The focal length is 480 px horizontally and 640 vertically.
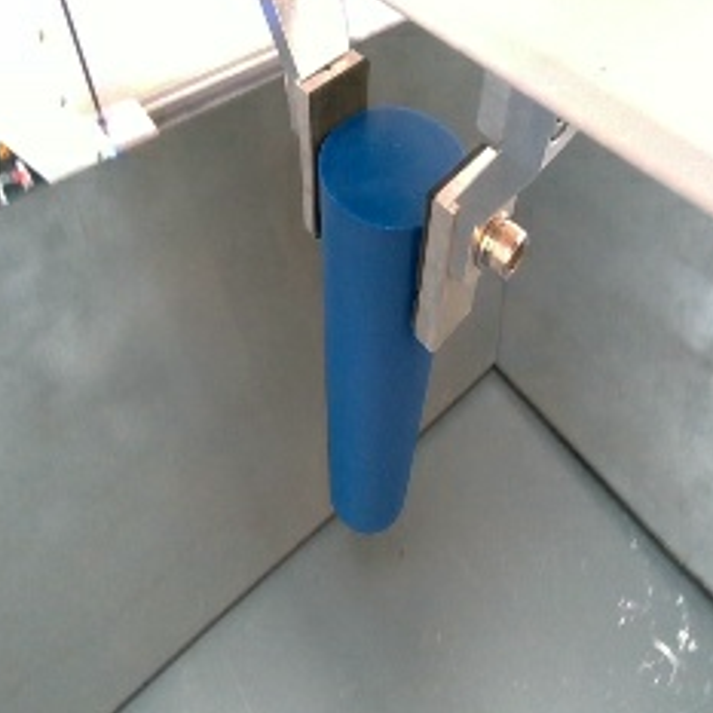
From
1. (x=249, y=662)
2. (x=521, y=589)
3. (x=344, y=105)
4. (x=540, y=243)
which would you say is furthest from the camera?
(x=540, y=243)

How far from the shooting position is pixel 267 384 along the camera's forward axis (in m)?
0.298

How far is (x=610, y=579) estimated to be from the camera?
0.306 m

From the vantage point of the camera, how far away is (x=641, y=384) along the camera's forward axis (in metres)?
0.323

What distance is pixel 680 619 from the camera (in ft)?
0.962

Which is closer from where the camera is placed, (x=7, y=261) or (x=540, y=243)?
(x=7, y=261)

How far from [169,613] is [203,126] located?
0.213m

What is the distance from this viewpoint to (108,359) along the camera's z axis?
0.257 m

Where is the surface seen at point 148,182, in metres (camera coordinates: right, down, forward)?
(-0.116, -0.073, 0.264)

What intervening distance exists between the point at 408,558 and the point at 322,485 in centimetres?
6.7

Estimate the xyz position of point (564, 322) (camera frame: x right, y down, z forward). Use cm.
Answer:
(15.4, -1.9, 35.4)

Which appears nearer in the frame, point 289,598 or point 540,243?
point 289,598

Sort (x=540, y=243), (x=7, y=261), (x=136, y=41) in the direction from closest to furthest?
(x=7, y=261) → (x=540, y=243) → (x=136, y=41)

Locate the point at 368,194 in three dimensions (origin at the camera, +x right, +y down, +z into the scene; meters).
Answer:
(0.003, -0.034, 0.134)

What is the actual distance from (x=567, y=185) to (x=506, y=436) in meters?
0.147

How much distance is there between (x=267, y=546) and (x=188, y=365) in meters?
0.098

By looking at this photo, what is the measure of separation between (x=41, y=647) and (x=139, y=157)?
20.2 cm

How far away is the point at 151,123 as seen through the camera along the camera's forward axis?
0.586m

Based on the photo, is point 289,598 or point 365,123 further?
point 289,598

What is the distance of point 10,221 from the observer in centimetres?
23.6

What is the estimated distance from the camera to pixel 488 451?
355 millimetres

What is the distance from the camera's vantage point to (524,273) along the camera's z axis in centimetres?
37.4

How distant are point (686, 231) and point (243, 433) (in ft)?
0.982
